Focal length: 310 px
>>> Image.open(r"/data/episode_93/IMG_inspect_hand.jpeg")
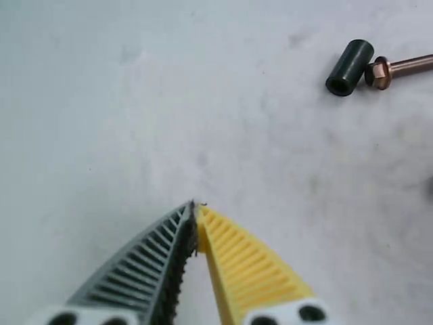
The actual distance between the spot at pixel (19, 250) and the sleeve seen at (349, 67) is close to 226 mm.
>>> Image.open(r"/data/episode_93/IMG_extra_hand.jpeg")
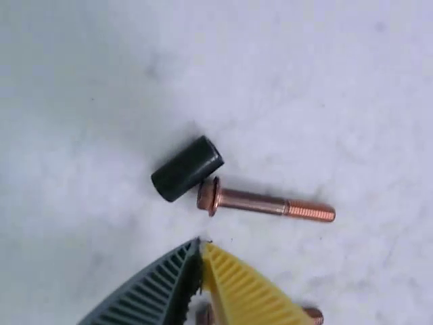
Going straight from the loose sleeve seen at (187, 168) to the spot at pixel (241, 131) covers 30 mm.
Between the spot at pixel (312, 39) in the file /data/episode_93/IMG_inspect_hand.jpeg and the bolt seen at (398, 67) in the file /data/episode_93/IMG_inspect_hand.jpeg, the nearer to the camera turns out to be the bolt seen at (398, 67) in the file /data/episode_93/IMG_inspect_hand.jpeg.
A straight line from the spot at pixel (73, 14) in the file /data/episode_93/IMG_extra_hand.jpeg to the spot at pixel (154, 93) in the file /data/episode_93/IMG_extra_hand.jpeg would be 42 mm long.
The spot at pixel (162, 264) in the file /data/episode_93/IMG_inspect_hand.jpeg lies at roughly 95 mm from the camera.
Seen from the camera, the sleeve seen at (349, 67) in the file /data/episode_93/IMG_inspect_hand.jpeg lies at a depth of 179 mm.
